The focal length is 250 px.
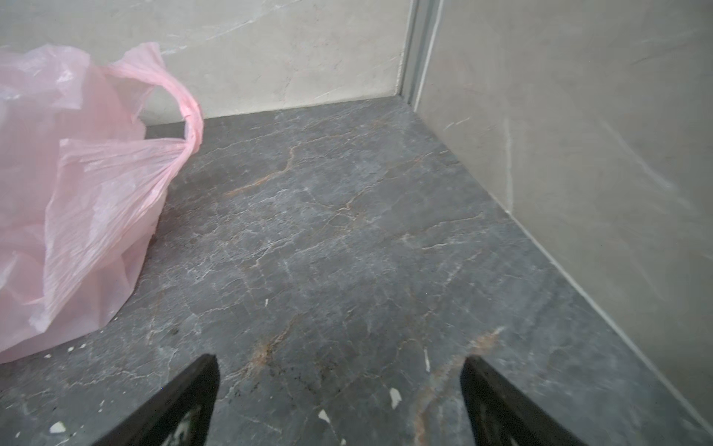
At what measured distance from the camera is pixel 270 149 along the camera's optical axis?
0.332 meters

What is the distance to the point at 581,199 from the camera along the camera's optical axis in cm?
25.7

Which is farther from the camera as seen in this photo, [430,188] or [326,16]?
[326,16]

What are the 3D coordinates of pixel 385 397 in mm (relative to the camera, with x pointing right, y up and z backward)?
(30, -108, -166)

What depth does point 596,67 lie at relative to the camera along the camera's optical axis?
0.226m

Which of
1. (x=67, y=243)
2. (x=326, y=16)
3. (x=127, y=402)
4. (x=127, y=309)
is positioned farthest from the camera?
(x=326, y=16)

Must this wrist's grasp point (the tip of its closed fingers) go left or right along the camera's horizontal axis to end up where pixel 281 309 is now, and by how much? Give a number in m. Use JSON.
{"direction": "left", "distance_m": 0.047}

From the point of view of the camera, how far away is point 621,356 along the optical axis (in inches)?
7.26

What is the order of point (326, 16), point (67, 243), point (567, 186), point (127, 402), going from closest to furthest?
point (67, 243)
point (127, 402)
point (567, 186)
point (326, 16)

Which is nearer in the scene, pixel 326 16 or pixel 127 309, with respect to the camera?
pixel 127 309

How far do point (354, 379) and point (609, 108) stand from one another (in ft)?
1.014

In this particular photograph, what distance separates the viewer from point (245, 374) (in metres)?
0.172

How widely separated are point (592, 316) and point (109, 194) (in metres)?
0.358

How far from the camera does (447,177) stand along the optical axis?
1.004 ft

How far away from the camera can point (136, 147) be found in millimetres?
160

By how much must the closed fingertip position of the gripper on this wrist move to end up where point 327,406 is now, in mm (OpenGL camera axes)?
(-7, -61, -68)

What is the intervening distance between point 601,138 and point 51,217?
1.367 feet

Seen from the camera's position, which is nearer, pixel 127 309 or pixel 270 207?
pixel 127 309

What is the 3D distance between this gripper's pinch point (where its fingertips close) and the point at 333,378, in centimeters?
9.2

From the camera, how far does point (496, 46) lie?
1.013 feet

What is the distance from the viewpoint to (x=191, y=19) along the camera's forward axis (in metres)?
0.323

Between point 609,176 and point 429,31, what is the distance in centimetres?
31.5

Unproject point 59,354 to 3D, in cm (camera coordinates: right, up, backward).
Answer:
(-20.1, -8.7, -17.7)

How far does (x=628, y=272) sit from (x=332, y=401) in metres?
0.288

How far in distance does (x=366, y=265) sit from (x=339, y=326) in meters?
0.056

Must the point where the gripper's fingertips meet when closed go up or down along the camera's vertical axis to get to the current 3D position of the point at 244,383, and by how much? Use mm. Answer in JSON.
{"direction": "down", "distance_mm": 51}

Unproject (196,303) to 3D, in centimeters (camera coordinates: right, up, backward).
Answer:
(-11.7, -6.1, -20.2)
